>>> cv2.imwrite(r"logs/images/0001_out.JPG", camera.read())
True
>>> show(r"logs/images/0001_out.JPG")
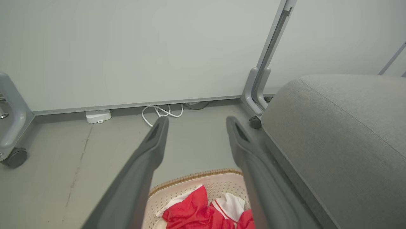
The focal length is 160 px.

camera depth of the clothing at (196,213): 0.33 meters
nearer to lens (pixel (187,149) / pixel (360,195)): Pixel (360,195)
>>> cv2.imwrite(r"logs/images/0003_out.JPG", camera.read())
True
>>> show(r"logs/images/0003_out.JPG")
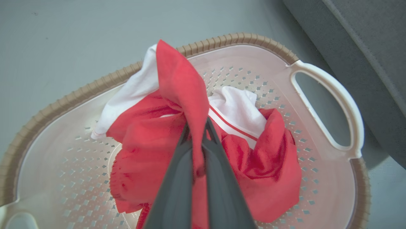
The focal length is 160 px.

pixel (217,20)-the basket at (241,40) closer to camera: The basket at (241,40)
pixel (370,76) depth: 0.24 meters
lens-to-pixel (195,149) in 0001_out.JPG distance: 0.62 meters
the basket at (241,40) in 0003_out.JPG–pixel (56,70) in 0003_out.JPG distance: 0.35 meters
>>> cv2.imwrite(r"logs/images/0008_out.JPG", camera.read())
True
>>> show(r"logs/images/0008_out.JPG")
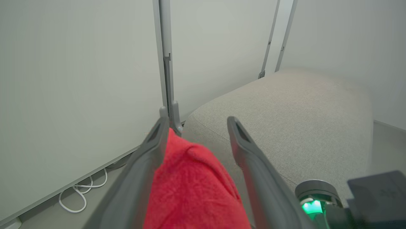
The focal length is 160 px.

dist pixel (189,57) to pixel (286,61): 0.95 meters
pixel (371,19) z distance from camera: 0.85 meters
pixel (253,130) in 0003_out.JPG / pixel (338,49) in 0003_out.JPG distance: 0.24 meters
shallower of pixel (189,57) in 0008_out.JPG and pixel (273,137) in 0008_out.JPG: Pixel (273,137) in 0008_out.JPG
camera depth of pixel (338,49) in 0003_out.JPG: 0.27 meters
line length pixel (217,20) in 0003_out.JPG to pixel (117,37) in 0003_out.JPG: 0.22 meters
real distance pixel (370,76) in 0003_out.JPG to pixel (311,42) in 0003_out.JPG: 0.17 meters
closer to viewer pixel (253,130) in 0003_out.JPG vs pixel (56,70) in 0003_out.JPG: Pixel (253,130) in 0003_out.JPG
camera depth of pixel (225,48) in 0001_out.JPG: 0.63 meters
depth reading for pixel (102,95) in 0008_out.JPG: 0.57 meters
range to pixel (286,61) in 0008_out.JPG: 1.32 meters
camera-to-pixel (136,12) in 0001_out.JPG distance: 0.47 meters
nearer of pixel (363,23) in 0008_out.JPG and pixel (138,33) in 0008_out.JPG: Pixel (138,33) in 0008_out.JPG
